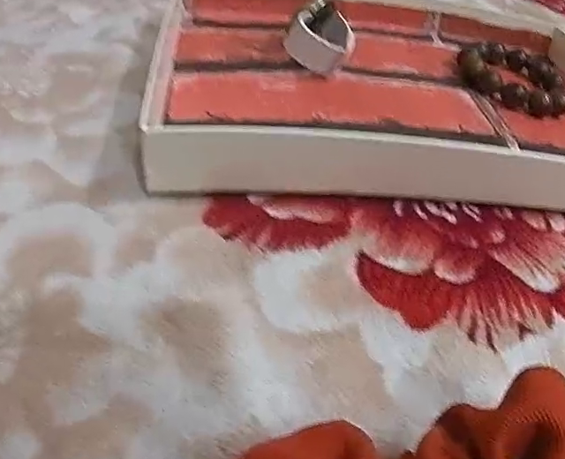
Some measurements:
How far away from the viewer does the spot at pixel [88, 387] sit (centimetres)? Digits only.
=> 17.1
What depth would a depth sensor at the camera report for the spot at pixel [37, 322] (centimetres)? Digits only.
=> 18.9
Which sits closer to the camera, the spot at pixel [126, 366] or the spot at pixel [439, 228], in this frame?
=> spot at pixel [126, 366]
Is the spot at pixel [489, 306] in excess of 9 centimeters from the lens?
=> yes
I need to know if the spot at pixel [268, 365] is closer than 40 centimeters to the camera.
=> yes
